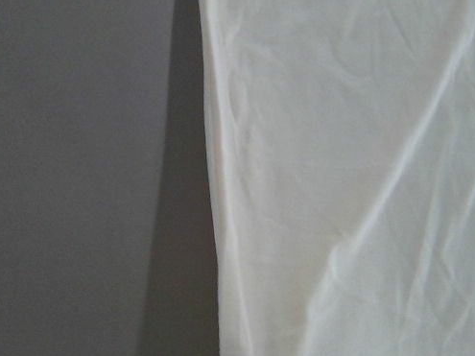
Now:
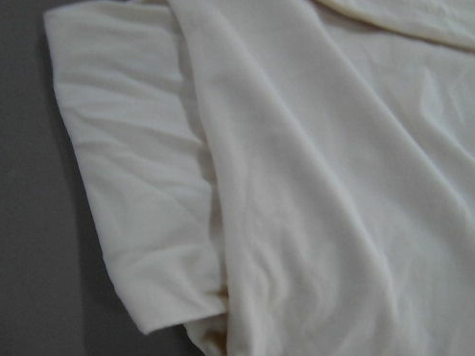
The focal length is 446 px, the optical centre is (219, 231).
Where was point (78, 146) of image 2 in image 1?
out of view
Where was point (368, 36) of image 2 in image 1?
out of view
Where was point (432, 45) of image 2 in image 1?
out of view
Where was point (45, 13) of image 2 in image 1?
out of view
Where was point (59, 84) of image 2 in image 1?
out of view
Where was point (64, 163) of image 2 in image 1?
out of view
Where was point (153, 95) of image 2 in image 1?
out of view
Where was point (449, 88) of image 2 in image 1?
out of view
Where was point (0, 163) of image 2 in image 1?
out of view
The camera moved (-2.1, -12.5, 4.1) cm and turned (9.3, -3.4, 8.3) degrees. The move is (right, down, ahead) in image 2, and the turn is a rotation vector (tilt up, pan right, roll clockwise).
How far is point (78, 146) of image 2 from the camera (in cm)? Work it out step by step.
Match in image 1: out of view, so can't triangulate
Depth by eye ~ 17.2 cm
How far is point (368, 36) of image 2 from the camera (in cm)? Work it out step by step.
Match in image 1: out of view, so can't triangulate
Depth by eye ~ 21.6 cm
